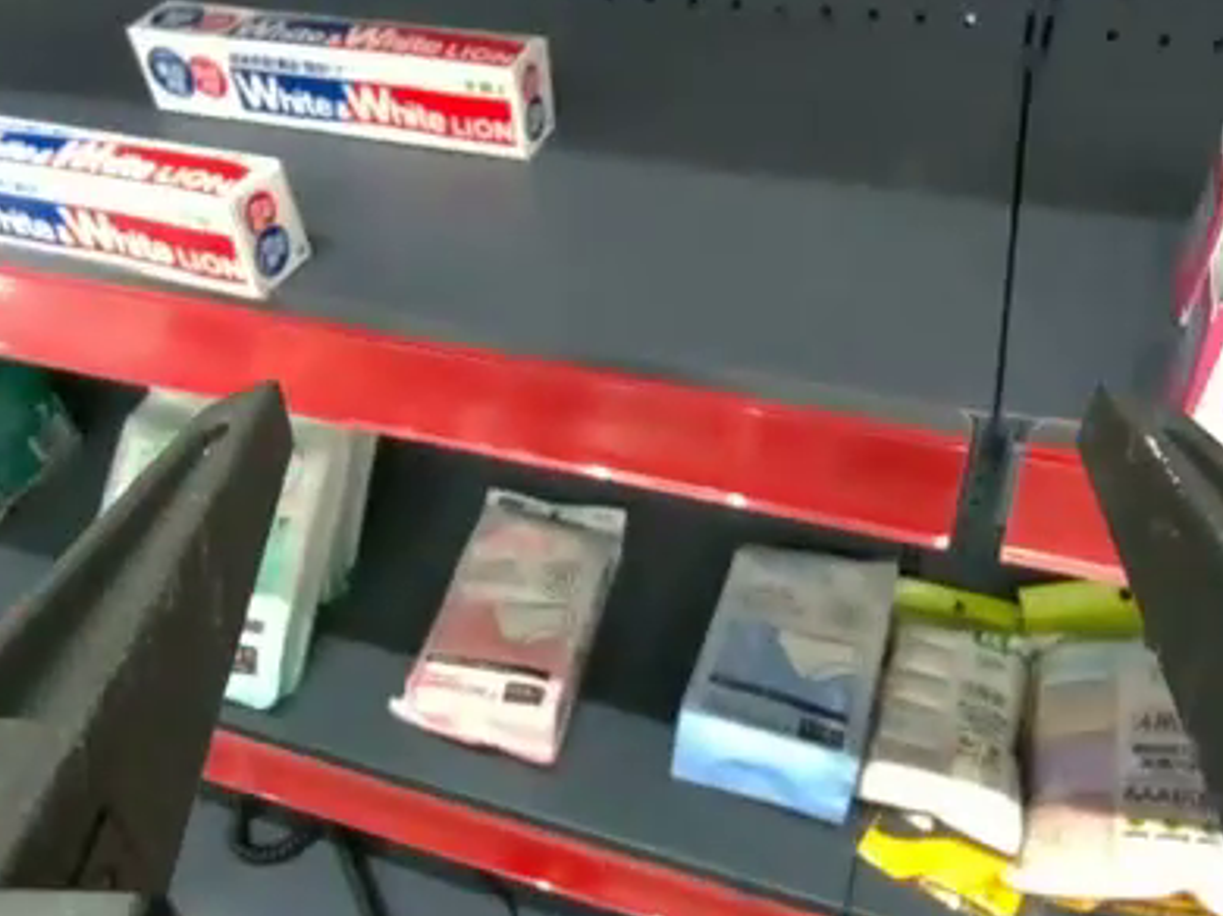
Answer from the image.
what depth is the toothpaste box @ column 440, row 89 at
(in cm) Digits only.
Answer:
46.2
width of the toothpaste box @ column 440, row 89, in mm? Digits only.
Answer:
50
